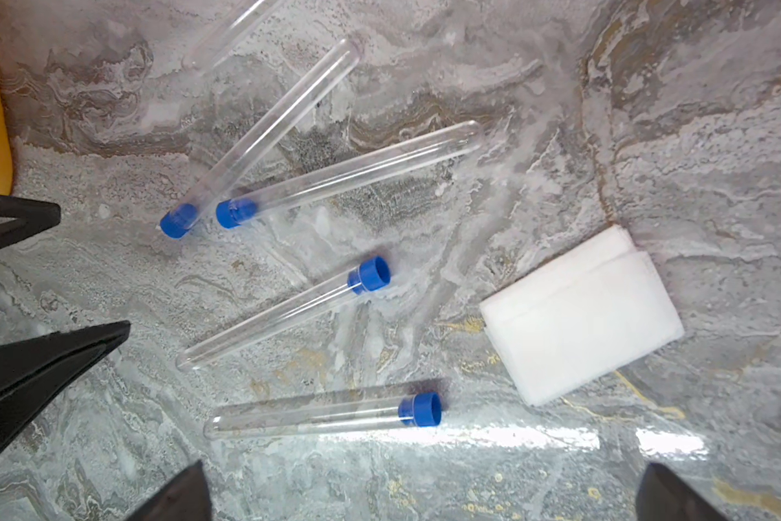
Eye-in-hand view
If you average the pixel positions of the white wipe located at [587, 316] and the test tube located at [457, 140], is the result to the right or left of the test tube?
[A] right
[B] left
[A]

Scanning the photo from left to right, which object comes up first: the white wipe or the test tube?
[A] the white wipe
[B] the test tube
[B]

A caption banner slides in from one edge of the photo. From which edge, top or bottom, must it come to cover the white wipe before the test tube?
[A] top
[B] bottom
[B]

